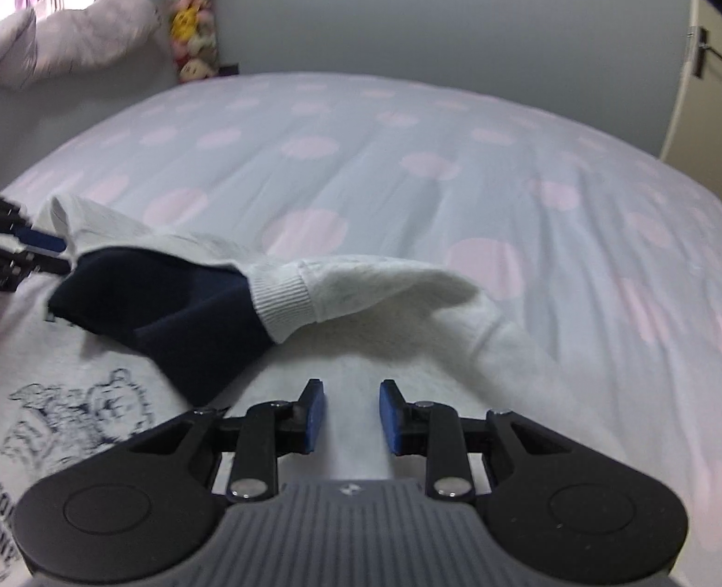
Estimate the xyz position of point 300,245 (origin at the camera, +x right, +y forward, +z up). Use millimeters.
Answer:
(-48, 276, 39)

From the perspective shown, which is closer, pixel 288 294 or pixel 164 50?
pixel 288 294

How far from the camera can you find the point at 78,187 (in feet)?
1.275

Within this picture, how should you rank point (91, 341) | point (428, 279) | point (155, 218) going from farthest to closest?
1. point (155, 218)
2. point (91, 341)
3. point (428, 279)

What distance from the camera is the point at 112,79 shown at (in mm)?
1141

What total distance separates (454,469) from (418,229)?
0.251 metres

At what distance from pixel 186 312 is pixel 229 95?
732 mm

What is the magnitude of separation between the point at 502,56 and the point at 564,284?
1.388m

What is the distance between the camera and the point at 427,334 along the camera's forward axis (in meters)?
0.164

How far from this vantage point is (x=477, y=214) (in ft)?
1.034

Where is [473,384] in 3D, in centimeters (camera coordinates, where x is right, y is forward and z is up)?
(5.4, 15.5, -4.3)

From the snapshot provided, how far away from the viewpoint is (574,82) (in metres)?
1.047

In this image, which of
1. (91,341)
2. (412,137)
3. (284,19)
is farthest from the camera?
(284,19)

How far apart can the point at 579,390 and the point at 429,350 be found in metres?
0.114

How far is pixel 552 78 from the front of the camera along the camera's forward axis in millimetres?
1085

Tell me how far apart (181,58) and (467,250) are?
2.028 m

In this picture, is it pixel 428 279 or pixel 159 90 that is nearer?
pixel 428 279

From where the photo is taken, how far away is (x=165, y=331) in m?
0.149

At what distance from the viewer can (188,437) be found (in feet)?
0.231

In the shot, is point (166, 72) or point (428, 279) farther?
point (166, 72)

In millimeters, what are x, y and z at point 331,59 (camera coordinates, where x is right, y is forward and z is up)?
(-133, 1400, 1140)

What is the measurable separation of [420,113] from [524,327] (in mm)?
469

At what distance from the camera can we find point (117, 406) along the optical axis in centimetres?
16.9
